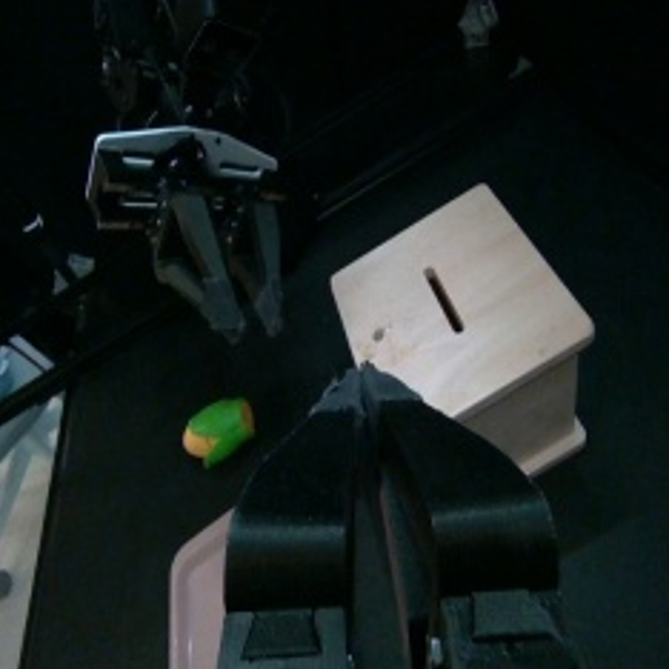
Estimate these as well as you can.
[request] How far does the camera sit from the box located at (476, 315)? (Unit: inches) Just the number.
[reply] 12.7
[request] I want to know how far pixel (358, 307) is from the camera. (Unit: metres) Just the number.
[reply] 0.367
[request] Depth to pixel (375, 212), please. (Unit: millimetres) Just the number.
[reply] 614
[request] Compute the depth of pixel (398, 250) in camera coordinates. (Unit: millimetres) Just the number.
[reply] 386
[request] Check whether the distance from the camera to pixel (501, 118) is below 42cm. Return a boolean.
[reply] false
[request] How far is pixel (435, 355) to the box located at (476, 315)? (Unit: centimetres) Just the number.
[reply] 3.8
